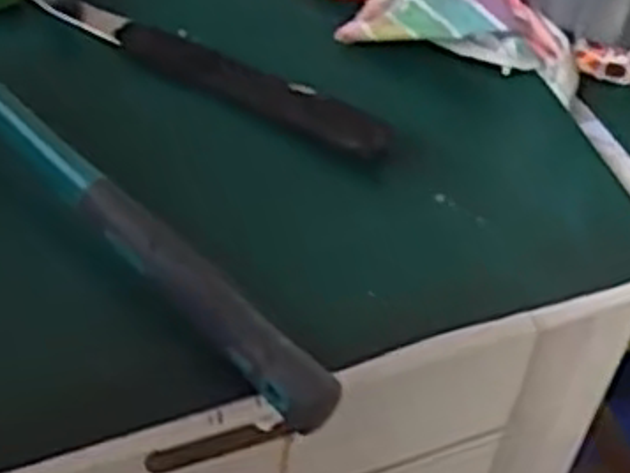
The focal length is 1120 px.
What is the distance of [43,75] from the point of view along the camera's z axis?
0.576 m

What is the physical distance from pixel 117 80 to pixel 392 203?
15.7cm

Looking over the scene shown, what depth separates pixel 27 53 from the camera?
580 mm

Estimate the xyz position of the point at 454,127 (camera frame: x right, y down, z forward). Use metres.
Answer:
(0.072, -0.056, 0.580)

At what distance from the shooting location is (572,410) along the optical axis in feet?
2.274

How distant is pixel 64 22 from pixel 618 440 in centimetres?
78.7

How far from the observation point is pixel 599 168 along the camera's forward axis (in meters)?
0.563

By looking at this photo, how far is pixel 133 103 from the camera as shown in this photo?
1.849 feet

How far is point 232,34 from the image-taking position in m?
0.605

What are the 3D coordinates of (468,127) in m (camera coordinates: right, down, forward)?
(0.080, -0.056, 0.580)

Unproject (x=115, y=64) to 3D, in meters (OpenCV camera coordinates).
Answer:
(-0.102, -0.088, 0.578)

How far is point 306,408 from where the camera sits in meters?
0.437

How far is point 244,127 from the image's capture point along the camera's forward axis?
1.811 ft

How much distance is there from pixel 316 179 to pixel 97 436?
0.166 meters

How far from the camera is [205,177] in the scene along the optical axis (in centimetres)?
54.1

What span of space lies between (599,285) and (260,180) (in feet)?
0.542
